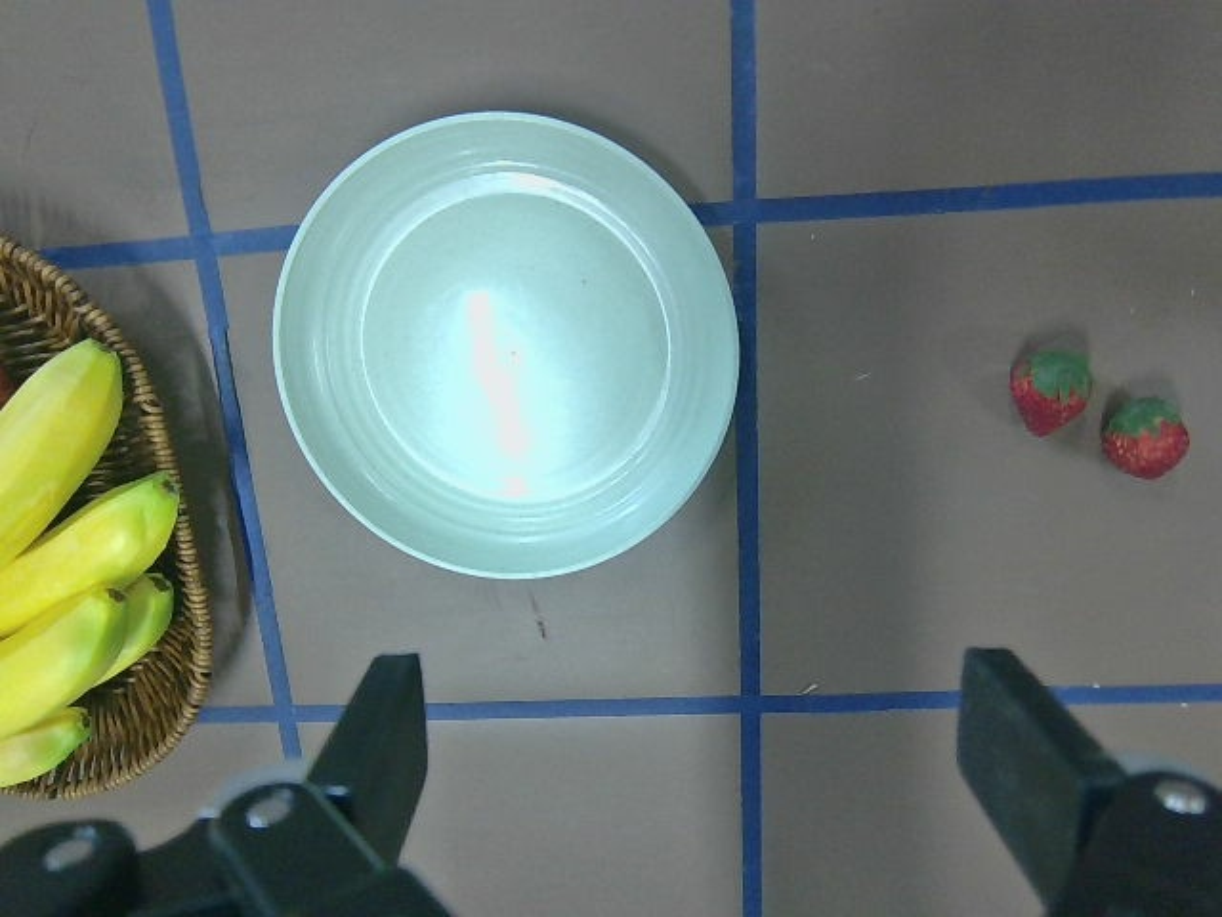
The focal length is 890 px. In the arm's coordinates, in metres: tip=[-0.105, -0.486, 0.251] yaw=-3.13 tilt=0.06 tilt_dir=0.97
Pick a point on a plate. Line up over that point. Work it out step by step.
Plate: pixel (506, 329)
Where the gripper would land: (685, 406)
Offset right in the picture ≈ -0.077 m
Offset up in the picture ≈ 0.033 m
Picture right, in the arm's axes = (cos(yaw), sin(yaw)) = (cos(-3.13), sin(-3.13)) = (-1.000, -0.012)
Picture up, in the arm's axes = (-sin(yaw), cos(yaw)) = (0.012, -1.000)
Move = offset right × picture right + offset up × picture up = -0.077 × (-1.000, -0.012) + 0.033 × (0.012, -1.000) = (0.077, -0.032) m
Goal = tip + move = (-0.105, -0.486) + (0.077, -0.032) = (-0.028, -0.518) m
Distance to move = √(0.077² + (-0.032)²) = 0.083 m
Lined up before moving (within 0.02 m)? 0.083 ≥ 0.02, so no
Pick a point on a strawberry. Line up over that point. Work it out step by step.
Strawberry: pixel (1142, 434)
Where the gripper would land: (685, 406)
Offset right in the picture ≈ 0.189 m
Offset up in the picture ≈ -0.012 m
Picture right, in the arm's axes = (cos(yaw), sin(yaw)) = (cos(-3.13), sin(-3.13)) = (-1.000, -0.012)
Picture up, in the arm's axes = (-sin(yaw), cos(yaw)) = (0.012, -1.000)
Move = offset right × picture right + offset up × picture up = 0.189 × (-1.000, -0.012) + (-0.012) × (0.012, -1.000) = (-0.189, 0.010) m
Goal = tip + move = (-0.105, -0.486) + (-0.189, 0.010) = (-0.294, -0.476) m
Distance to move = √((-0.189)² + 0.010²) = 0.189 m
Lined up before moving (within 0.02 m)? 0.189 ≥ 0.02, so no
